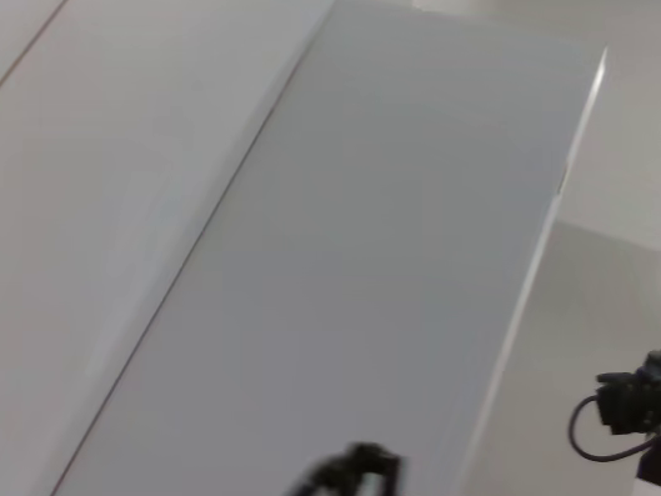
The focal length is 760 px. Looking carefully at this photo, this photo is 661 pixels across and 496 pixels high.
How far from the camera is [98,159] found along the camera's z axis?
2.248 ft

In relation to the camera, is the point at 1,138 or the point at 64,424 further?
the point at 64,424

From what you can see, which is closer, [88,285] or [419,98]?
[88,285]

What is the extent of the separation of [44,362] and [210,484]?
205 millimetres

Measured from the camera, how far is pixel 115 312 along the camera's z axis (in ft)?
2.575

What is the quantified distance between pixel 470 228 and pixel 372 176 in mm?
133

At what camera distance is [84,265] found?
713 millimetres

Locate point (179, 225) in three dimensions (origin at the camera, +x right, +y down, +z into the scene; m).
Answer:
(-0.169, -0.025, 0.853)

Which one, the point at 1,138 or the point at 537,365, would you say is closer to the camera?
the point at 1,138

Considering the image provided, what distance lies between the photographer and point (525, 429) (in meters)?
1.727

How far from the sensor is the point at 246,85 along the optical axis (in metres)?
0.906

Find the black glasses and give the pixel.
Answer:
(347,475)

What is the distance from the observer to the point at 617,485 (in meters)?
1.666

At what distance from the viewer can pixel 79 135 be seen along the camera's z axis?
0.654 meters

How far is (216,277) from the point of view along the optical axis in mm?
872

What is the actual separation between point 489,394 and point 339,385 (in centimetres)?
15.5

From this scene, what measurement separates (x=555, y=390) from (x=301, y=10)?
114.9cm

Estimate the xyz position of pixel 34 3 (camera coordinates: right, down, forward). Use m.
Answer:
(-0.218, -0.181, 0.565)
